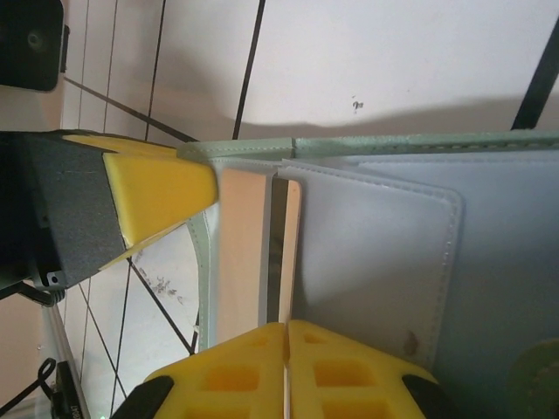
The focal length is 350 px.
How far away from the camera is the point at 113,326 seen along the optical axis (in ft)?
0.908

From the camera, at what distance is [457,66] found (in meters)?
0.077

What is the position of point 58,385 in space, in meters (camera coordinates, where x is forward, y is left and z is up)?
(0.404, 0.261, -0.204)

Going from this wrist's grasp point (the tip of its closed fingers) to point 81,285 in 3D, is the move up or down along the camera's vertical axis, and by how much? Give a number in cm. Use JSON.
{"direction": "down", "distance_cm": 4.2}

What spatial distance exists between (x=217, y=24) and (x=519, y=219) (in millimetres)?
145

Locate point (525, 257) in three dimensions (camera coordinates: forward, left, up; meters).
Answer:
(0.063, -0.045, -0.008)

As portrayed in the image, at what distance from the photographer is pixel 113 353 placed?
0.910 ft

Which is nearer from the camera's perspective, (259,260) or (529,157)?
(529,157)

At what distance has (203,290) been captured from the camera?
0.157m

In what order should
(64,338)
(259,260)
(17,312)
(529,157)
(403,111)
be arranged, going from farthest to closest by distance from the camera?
(17,312)
(64,338)
(259,260)
(403,111)
(529,157)

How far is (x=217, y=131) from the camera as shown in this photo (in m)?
0.154

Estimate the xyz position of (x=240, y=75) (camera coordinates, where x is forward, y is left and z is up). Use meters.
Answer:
(0.141, 0.016, 0.056)

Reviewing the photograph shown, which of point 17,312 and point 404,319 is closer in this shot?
point 404,319

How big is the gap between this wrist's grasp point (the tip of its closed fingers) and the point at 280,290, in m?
0.019

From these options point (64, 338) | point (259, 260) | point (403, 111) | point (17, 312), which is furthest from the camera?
point (17, 312)

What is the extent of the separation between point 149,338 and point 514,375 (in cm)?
20.6

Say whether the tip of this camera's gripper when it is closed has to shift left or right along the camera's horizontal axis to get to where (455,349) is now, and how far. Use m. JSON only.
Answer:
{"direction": "right", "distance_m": 0.035}

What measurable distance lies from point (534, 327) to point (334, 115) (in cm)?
7.2

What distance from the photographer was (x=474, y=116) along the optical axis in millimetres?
75

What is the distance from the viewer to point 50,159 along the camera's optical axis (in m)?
0.121

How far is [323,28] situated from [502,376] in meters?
0.102

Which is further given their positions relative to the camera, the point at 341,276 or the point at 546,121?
the point at 341,276

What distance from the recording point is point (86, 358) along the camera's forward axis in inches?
13.83

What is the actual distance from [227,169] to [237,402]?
0.290 ft

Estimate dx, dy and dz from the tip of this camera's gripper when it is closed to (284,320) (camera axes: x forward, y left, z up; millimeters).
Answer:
(14, 0, 1)

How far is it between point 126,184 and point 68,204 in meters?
0.025

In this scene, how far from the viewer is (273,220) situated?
0.112 meters
